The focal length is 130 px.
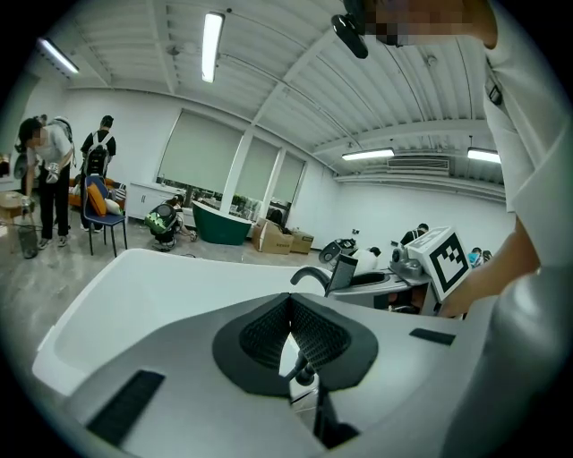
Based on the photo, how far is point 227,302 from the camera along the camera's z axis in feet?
2.44

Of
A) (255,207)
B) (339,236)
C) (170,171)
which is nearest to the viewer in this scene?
(170,171)

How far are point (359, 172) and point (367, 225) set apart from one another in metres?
1.67

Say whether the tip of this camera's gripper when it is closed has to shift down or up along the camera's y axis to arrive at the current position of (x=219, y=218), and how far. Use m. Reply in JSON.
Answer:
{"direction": "up", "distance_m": 0.243}

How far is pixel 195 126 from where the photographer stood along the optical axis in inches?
83.99

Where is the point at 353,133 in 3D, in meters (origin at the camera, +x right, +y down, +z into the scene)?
(1.298, -1.919, 2.221)

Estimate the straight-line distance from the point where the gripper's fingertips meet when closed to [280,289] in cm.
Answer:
92.5

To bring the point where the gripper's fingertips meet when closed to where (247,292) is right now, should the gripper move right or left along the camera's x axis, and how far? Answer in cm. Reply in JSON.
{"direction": "left", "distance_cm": 27.1}

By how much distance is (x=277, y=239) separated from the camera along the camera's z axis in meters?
2.87

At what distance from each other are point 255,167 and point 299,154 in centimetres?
126.8

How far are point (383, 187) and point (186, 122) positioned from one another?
492.0 cm

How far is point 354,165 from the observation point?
346.5 cm

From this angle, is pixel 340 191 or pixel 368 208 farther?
pixel 340 191

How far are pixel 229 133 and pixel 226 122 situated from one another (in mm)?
255

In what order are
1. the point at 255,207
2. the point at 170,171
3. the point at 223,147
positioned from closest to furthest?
the point at 170,171 < the point at 223,147 < the point at 255,207

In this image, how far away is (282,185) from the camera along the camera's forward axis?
11.465 ft

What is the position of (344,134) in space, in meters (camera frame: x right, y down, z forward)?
(1.155, -1.960, 2.338)

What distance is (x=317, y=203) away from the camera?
403.8 cm

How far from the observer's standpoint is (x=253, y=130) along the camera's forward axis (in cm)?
271.1

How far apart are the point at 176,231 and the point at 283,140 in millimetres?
3118

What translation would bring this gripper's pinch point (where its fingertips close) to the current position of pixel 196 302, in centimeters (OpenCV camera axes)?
(-54.1, 37.5, 53.4)

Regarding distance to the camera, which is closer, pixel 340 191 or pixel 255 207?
pixel 255 207

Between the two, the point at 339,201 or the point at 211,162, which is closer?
the point at 211,162

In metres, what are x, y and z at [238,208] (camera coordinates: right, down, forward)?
(-1.208, -0.505, 3.173)

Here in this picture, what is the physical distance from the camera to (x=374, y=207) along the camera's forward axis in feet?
10.62

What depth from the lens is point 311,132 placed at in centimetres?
266.5

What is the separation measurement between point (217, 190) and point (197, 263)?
2670 mm
